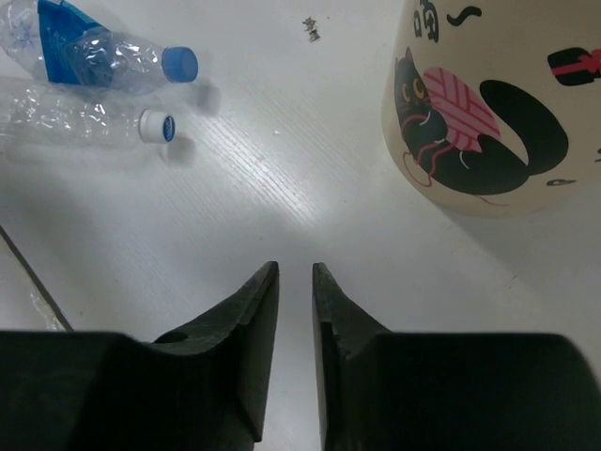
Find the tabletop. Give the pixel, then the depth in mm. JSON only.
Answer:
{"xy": [282, 188], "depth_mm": 364}

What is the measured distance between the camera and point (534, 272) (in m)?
0.328

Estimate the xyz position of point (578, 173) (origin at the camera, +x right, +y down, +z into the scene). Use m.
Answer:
(0.156, -0.028, 0.210)

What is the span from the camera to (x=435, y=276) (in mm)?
336

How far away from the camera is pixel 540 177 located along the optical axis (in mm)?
223

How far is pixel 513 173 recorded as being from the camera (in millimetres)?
230

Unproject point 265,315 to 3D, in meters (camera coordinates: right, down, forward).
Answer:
(-0.013, 0.028, 0.111)

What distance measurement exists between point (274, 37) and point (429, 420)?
0.428 metres

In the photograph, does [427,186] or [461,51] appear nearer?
[461,51]

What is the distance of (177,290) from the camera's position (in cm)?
35.6

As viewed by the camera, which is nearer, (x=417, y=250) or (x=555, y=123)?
(x=555, y=123)

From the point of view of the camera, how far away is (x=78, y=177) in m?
0.388

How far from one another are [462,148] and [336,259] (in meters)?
0.155

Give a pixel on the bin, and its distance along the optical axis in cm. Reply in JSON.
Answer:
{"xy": [498, 47], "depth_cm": 16.0}

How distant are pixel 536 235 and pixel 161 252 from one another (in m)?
0.356

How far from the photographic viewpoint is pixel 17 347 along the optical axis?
1.27 inches

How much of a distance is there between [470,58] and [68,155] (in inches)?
15.79

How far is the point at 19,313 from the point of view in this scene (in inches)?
14.16

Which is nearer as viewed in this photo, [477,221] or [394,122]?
[394,122]
